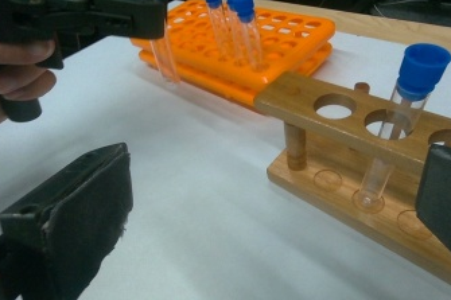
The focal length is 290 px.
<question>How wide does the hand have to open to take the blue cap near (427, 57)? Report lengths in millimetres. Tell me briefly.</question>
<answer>Measured across, the blue cap near (427, 57) comes to 14 mm.</answer>
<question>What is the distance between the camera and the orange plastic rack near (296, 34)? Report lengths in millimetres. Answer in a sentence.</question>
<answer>The orange plastic rack near (296, 34) sits 308 mm from the camera.</answer>
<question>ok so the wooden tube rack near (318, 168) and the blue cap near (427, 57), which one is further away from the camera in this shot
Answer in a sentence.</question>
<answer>Of the two, the wooden tube rack near (318, 168) and the blue cap near (427, 57), the farther is the wooden tube rack.</answer>
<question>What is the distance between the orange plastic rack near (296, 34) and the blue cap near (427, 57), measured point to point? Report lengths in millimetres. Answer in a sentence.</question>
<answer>The direct distance between the orange plastic rack near (296, 34) and the blue cap near (427, 57) works out to 208 mm.</answer>
